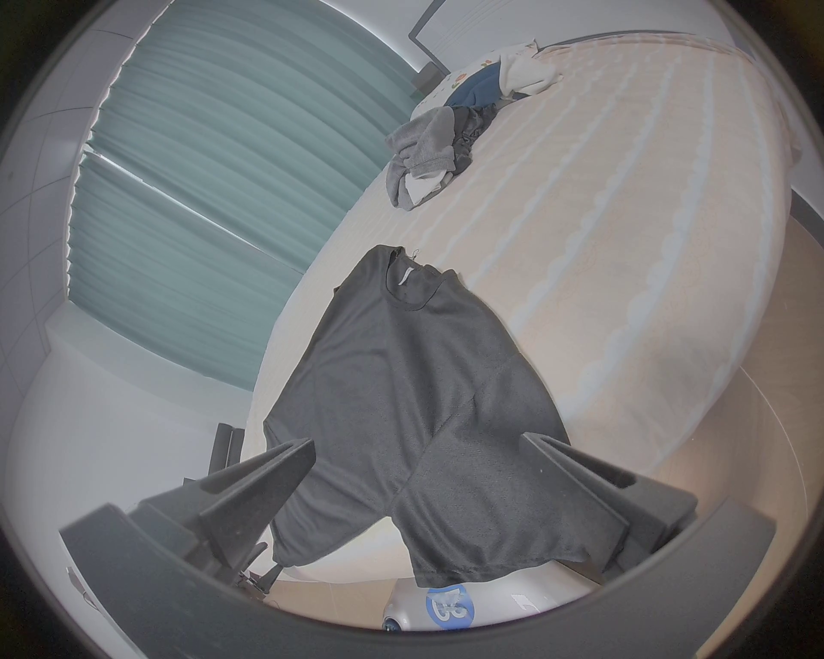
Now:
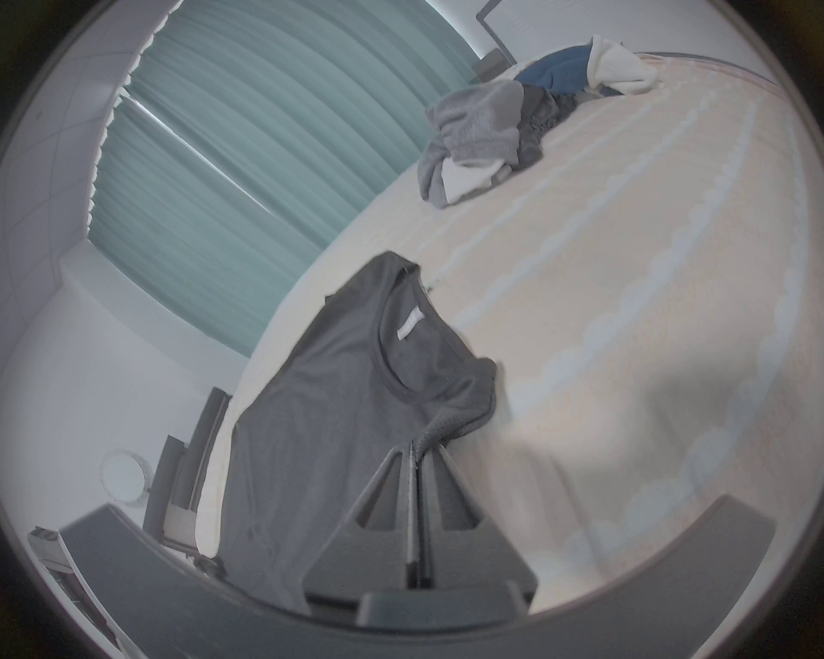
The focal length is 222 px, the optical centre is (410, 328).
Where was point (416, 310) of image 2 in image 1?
[408, 268]
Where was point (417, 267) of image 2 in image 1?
[402, 248]
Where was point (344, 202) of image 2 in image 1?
[316, 222]
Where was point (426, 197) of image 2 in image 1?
[396, 204]
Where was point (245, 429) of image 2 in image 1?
[277, 419]
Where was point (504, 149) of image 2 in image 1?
[445, 163]
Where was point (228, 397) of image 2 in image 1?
[236, 426]
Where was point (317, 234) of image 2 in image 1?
[296, 256]
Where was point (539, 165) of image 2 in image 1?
[469, 168]
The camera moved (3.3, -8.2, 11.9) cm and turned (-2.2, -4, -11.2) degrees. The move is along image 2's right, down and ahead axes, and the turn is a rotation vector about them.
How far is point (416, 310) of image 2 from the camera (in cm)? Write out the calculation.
Same point in image 1: (408, 268)
Lens distortion: small
Corrected for the turn = (408, 268) rotated by (2.2, 4, 11.2) degrees = (436, 261)
Disparity in y = 261 - 310 = -49 px
Pixels from centre = 261 - 328 = -67 px
Depth = (focal length × move down - pixels from centre × move ahead) / disparity = (222 × (-8.2) - (-67) × 11.9) / (-49) = (-1820.4 - (-797.3)) / (-49) = -1023.1 / (-49) = 20.9 cm
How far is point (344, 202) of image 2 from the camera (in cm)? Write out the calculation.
Same point in image 1: (316, 222)
Lens distortion: too large to triangulate
Estimated depth ≈ 135.9 cm
